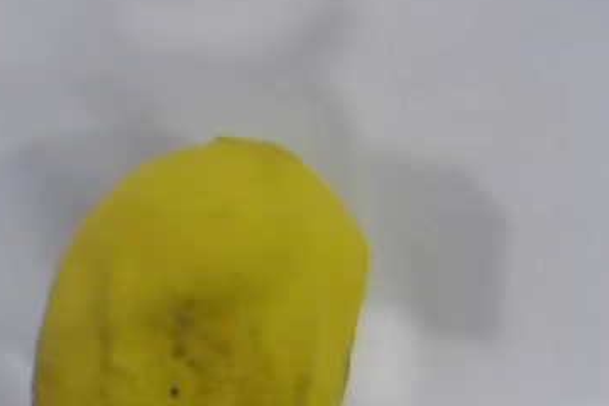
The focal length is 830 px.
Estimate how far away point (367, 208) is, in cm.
12.9
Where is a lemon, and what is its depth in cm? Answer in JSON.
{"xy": [207, 295], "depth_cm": 9.9}
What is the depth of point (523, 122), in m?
0.119
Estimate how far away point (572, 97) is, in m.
0.117
